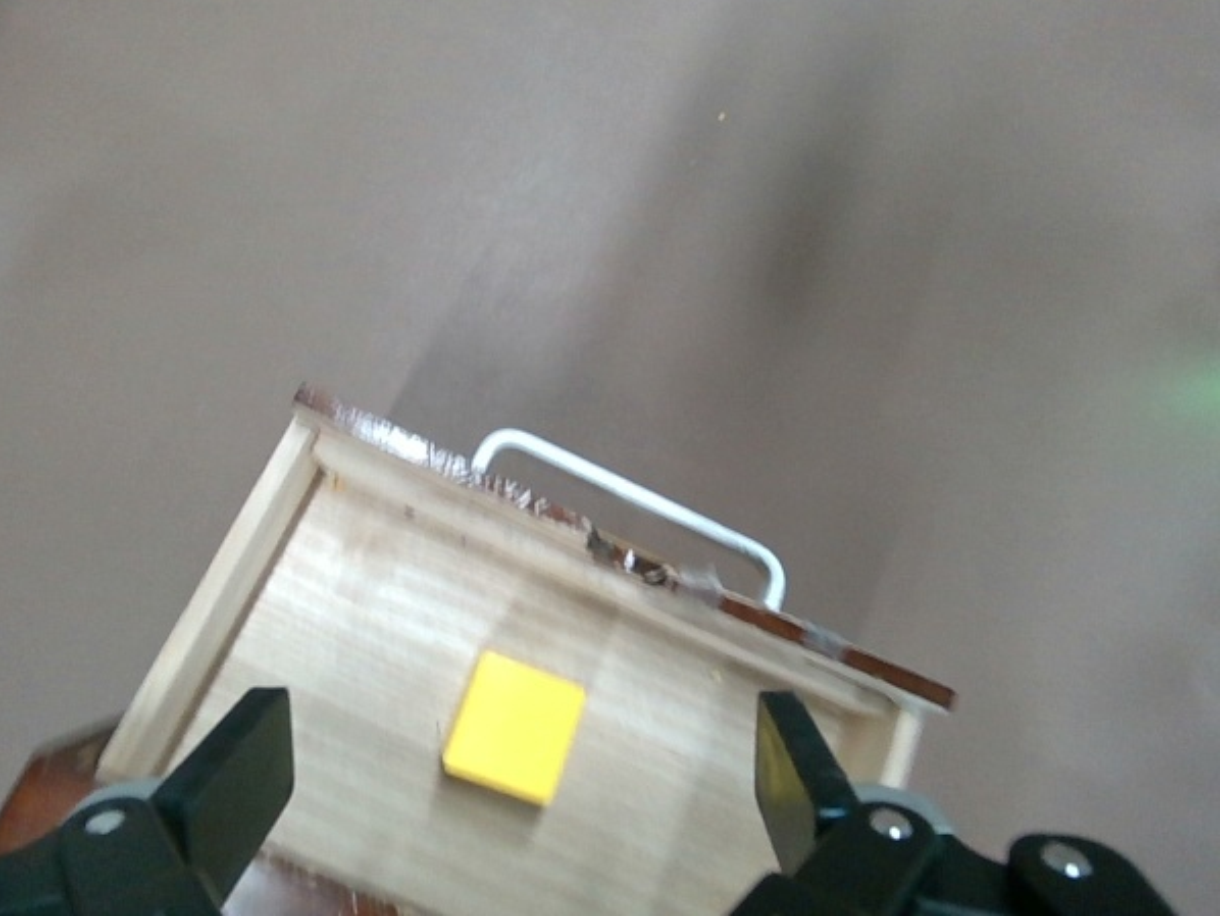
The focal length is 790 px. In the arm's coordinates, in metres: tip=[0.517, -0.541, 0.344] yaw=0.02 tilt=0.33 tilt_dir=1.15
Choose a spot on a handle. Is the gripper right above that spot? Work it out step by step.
Handle: at (523, 441)
Going straight down, the gripper lands at: (491, 668)
Error right in the picture ~ 0.027 m
Error up in the picture ~ 0.134 m
Picture right, in the arm's axes = (cos(yaw), sin(yaw)) = (cos(0.02), sin(0.02)) = (1.000, 0.020)
Picture up, in the arm's axes = (-sin(yaw), cos(yaw)) = (-0.020, 1.000)
Move = error right * picture right + error up * picture up = 0.027 * (1.000, 0.020) + 0.134 * (-0.020, 1.000) = (0.024, 0.135) m
New position = tip + move = (0.517, -0.541) + (0.024, 0.135) = (0.541, -0.406) m
Length of the move = sqrt(0.024**2 + 0.135**2) = 0.137 m
Lined up (within 0.02 m)? 0.137 >= 0.02, so no
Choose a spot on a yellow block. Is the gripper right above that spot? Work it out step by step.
Yellow block: at (515, 727)
Going straight down, the gripper lands at: (491, 668)
Error right in the picture ~ 0.009 m
Error up in the picture ~ -0.025 m
Picture right, in the arm's axes = (cos(yaw), sin(yaw)) = (cos(0.02), sin(0.02)) = (1.000, 0.020)
Picture up, in the arm's axes = (-sin(yaw), cos(yaw)) = (-0.020, 1.000)
Move = error right * picture right + error up * picture up = 0.009 * (1.000, 0.020) + (-0.025) * (-0.020, 1.000) = (0.009, -0.025) m
New position = tip + move = (0.517, -0.541) + (0.009, -0.025) = (0.526, -0.566) m
Length of the move = sqrt(0.009**2 + (-0.025)**2) = 0.027 m
Lined up (within 0.02 m)? 0.027 >= 0.02, so no
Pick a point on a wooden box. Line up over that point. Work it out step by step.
Wooden box: at (374, 564)
Going straight down, the gripper lands at: (491, 668)
Error right in the picture ~ -0.057 m
Error up in the picture ~ 0.048 m
Picture right, in the arm's axes = (cos(yaw), sin(yaw)) = (cos(0.02), sin(0.02)) = (1.000, 0.020)
Picture up, in the arm's axes = (-sin(yaw), cos(yaw)) = (-0.020, 1.000)
Move = error right * picture right + error up * picture up = -0.057 * (1.000, 0.020) + 0.048 * (-0.020, 1.000) = (-0.058, 0.047) m
New position = tip + move = (0.517, -0.541) + (-0.058, 0.047) = (0.459, -0.494) m
Length of the move = sqrt((-0.058)**2 + 0.047**2) = 0.075 m
Lined up before moving (within 0.02 m)? 0.075 >= 0.02, so no
